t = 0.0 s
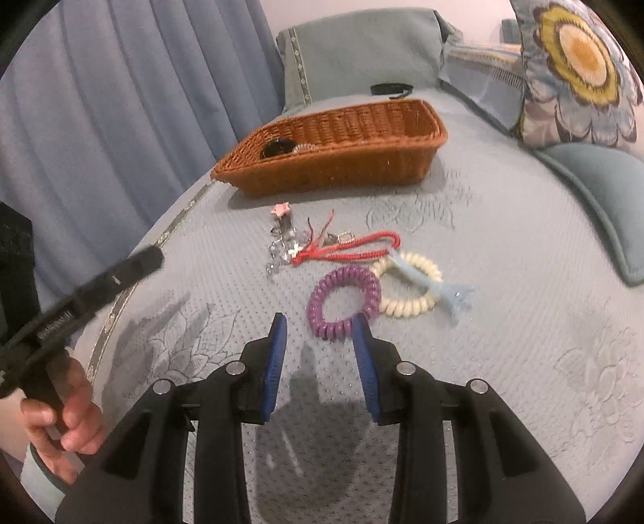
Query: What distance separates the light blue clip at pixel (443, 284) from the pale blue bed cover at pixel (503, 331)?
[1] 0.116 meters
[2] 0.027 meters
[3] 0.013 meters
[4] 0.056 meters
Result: [4]
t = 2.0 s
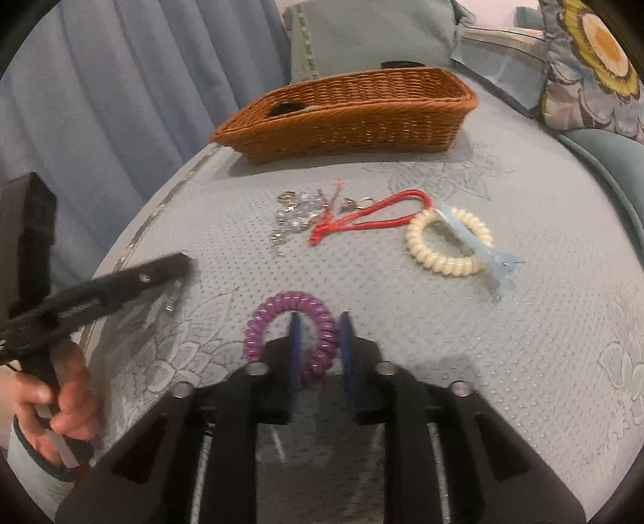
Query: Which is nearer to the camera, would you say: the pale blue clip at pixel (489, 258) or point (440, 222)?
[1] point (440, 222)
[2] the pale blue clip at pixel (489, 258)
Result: [2]
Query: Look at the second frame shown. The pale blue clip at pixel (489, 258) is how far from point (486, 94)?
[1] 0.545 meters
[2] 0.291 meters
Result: [1]
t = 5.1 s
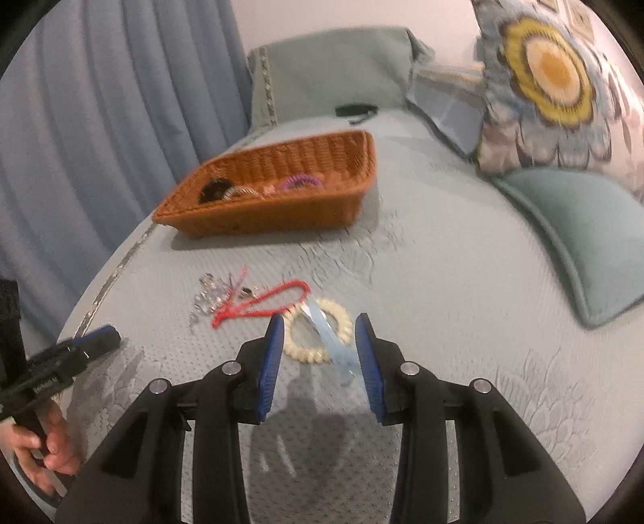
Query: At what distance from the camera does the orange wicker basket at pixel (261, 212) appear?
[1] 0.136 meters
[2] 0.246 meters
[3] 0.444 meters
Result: [2]
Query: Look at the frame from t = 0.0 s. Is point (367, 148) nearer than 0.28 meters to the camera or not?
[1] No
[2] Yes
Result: [2]
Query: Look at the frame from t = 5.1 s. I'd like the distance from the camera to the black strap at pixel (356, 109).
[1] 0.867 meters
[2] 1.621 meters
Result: [1]
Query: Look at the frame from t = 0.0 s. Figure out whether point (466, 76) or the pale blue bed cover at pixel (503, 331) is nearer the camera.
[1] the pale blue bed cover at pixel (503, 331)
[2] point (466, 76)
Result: [1]
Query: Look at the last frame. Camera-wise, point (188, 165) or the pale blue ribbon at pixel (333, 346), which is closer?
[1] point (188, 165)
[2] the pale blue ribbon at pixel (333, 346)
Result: [2]
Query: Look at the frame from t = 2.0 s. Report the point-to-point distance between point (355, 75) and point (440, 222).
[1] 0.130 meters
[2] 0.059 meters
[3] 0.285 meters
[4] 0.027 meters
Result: [3]
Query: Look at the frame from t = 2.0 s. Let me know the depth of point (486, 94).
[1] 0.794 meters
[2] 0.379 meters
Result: [2]
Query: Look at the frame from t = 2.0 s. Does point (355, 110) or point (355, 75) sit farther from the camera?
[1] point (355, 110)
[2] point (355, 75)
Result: [2]
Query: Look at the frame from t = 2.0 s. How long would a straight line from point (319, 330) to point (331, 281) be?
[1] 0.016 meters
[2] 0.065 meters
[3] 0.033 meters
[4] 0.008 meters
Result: [3]
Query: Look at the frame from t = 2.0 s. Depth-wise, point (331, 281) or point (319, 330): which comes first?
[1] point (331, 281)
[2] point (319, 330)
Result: [2]
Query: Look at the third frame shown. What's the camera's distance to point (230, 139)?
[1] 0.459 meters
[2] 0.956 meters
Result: [2]
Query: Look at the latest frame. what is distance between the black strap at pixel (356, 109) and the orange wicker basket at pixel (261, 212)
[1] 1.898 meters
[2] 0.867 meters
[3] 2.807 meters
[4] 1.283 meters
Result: [2]
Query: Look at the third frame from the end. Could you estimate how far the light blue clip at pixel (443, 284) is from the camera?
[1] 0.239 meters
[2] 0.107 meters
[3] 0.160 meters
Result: [3]
